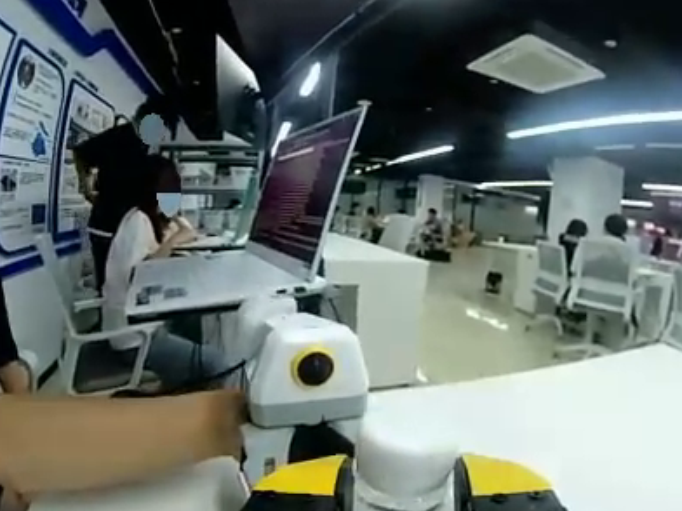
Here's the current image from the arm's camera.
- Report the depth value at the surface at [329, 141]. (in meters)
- 0.522 m
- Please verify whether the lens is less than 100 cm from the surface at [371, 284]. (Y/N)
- N
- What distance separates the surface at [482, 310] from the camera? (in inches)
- 149.0 in
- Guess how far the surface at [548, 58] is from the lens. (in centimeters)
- 229.1 cm
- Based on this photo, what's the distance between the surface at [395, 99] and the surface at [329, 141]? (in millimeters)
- 4289 mm
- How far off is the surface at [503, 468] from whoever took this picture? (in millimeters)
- 85 mm
